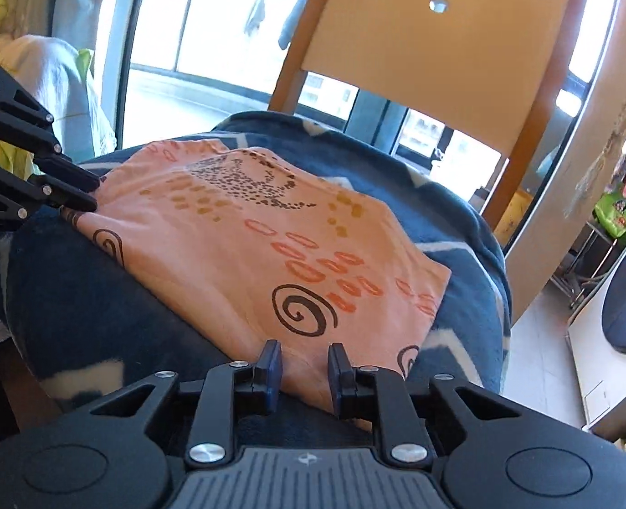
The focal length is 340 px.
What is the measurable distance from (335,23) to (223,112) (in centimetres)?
212.8

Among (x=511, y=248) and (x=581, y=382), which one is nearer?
(x=511, y=248)

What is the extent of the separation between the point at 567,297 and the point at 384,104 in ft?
5.846

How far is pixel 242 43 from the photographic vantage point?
2036mm

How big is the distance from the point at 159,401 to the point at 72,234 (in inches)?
7.30

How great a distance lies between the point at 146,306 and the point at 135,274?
2.3 centimetres

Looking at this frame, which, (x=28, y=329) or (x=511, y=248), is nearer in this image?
(x=28, y=329)

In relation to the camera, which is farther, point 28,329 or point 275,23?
point 275,23

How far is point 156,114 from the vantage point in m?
2.081

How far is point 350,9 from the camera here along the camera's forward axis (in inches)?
15.79

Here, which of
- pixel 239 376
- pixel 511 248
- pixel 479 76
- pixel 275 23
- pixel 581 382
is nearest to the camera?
pixel 239 376

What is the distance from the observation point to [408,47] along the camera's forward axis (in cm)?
38.7

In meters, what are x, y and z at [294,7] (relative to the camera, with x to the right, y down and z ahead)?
(-0.116, -1.560, 1.750)

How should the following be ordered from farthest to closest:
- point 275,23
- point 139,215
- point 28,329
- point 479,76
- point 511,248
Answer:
point 275,23
point 511,248
point 479,76
point 139,215
point 28,329

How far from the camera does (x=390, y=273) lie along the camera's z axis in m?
0.242

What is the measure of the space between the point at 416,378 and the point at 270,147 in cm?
32.3

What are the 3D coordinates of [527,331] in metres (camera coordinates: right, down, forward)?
(0.869, 0.296, 1.167)

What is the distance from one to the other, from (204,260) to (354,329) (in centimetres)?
9.5

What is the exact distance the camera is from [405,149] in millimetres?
2028

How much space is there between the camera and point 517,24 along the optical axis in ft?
1.006

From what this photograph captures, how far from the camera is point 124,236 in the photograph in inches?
7.41

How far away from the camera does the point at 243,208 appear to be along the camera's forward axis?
9.71 inches

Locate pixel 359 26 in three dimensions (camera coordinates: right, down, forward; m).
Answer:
(0.065, -0.324, 0.405)
